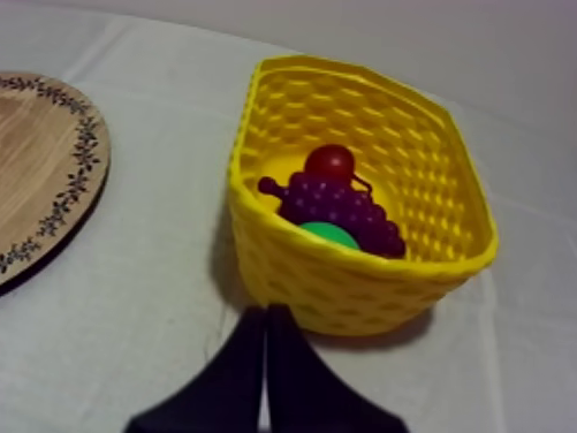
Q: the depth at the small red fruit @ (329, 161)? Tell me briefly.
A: The small red fruit @ (329, 161) lies at roughly 38.4 centimeters from the camera.
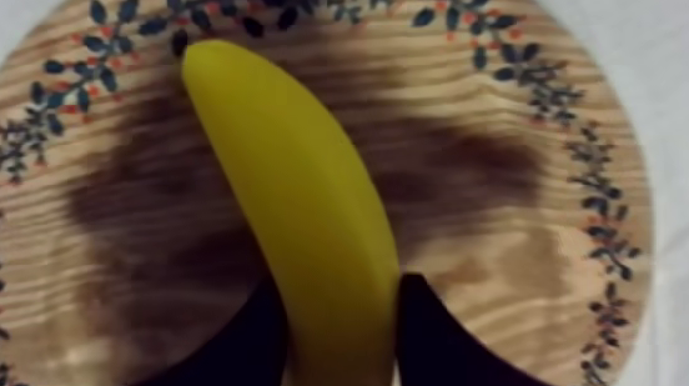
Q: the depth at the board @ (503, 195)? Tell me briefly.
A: The board @ (503, 195) lies at roughly 16.6 centimeters from the camera.
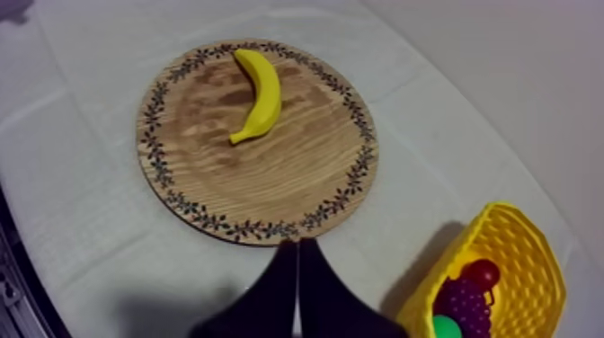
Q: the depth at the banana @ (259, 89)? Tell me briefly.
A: The banana @ (259, 89) lies at roughly 42.3 centimeters from the camera.
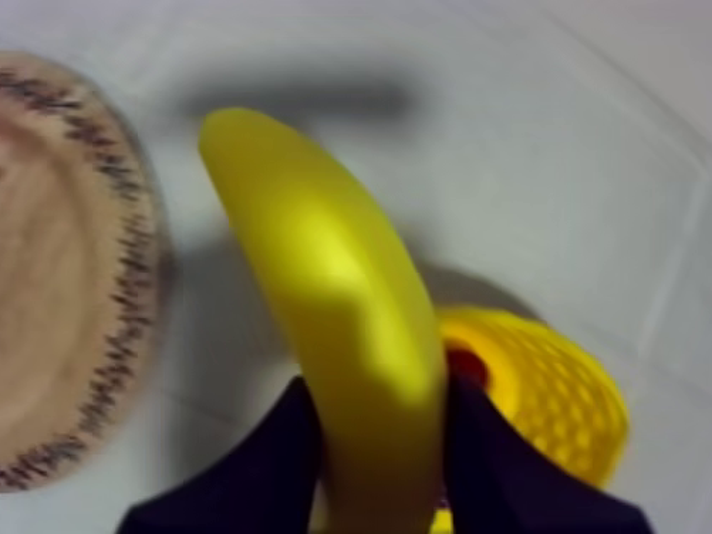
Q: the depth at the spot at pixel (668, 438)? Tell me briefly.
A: The spot at pixel (668, 438) lies at roughly 41.8 centimeters from the camera.
